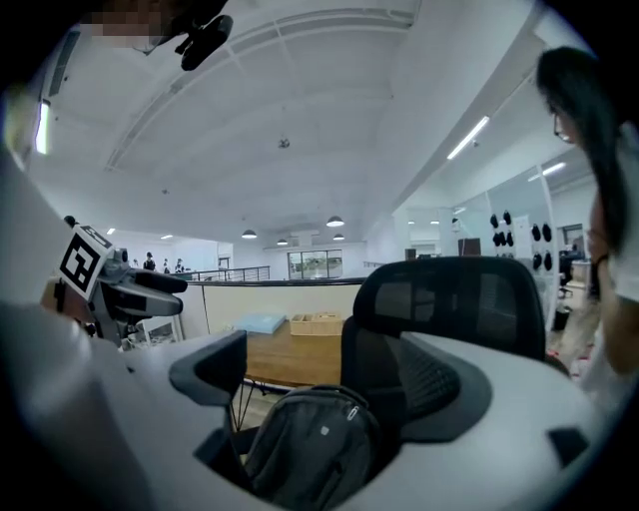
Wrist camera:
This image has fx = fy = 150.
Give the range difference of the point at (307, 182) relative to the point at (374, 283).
~3.69 m

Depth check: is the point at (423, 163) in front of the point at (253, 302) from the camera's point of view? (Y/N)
N

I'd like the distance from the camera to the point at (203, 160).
~2.45 m

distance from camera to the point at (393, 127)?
~1.72 m

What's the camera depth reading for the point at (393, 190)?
~2.40 m

